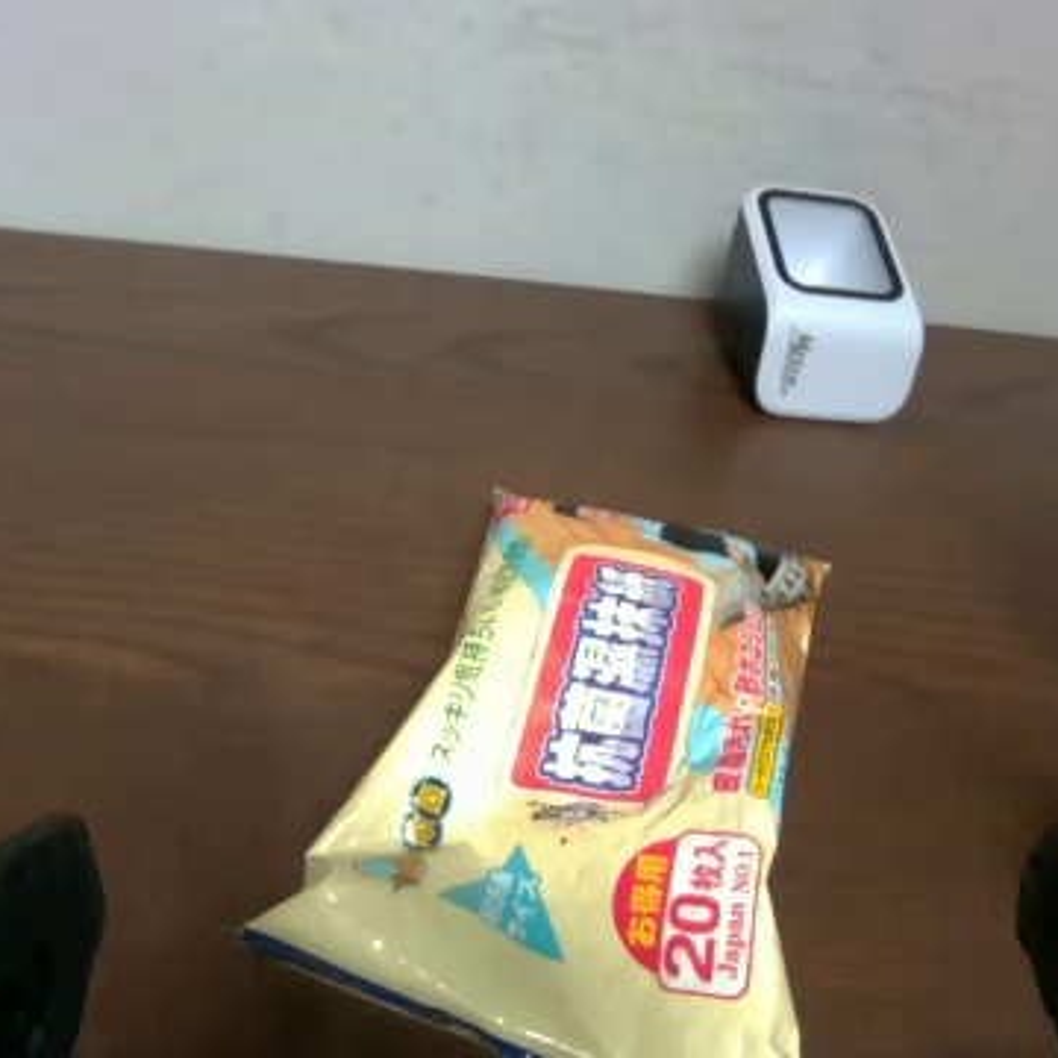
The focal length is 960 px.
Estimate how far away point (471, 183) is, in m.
0.526
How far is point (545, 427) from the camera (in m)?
0.444
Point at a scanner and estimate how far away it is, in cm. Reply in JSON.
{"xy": [827, 304], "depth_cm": 46.2}
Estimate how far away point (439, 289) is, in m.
0.537
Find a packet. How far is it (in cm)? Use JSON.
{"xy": [595, 733], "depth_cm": 24.5}
